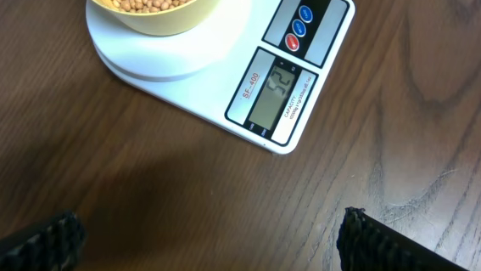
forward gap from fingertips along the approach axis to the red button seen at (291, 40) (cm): 17
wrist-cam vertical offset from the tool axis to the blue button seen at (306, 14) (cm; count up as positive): 6
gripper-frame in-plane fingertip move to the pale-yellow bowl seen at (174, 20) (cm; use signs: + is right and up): [-3, 6]
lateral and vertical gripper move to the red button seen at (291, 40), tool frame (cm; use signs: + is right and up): [7, 4]
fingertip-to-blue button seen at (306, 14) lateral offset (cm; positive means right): 8
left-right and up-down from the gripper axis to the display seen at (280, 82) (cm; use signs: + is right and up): [6, 1]
